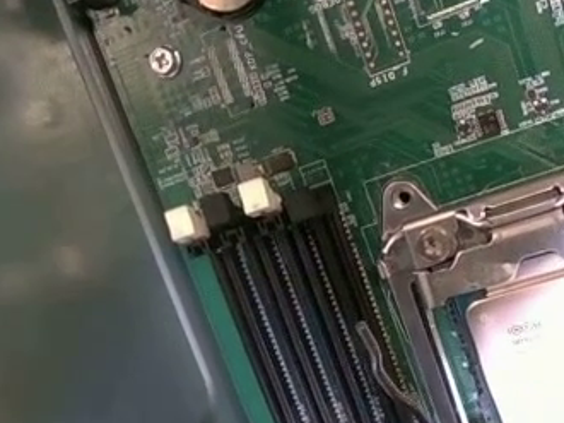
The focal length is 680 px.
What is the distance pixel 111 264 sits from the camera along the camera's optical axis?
0.17 metres

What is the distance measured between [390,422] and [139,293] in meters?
0.07

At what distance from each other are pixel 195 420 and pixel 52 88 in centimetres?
9.0

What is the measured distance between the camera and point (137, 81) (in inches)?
7.36

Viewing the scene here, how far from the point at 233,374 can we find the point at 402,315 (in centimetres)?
5.3

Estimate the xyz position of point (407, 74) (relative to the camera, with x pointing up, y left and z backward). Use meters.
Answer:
(0.033, -0.031, -0.163)

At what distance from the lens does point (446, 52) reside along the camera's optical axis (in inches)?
6.28

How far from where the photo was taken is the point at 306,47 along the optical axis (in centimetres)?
17.1

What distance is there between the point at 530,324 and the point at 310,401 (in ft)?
0.21

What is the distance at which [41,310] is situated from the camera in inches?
5.65

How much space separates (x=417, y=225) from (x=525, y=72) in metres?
0.04

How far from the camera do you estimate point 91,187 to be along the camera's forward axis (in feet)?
0.56

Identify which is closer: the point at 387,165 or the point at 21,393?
the point at 21,393

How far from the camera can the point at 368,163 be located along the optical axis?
0.17m

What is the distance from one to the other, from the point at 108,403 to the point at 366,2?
0.11 meters

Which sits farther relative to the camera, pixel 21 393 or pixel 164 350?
pixel 164 350

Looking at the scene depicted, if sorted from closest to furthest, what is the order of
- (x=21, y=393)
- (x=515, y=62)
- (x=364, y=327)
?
(x=21, y=393) < (x=515, y=62) < (x=364, y=327)

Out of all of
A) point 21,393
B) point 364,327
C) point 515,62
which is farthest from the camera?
point 364,327

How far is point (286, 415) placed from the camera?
7.37 inches

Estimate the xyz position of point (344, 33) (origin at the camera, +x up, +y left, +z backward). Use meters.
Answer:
(0.043, -0.016, -0.167)

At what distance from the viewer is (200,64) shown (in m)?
0.18

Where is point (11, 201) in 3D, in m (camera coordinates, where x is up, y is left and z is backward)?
(0.002, 0.055, -0.147)

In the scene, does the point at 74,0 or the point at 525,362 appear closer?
the point at 525,362
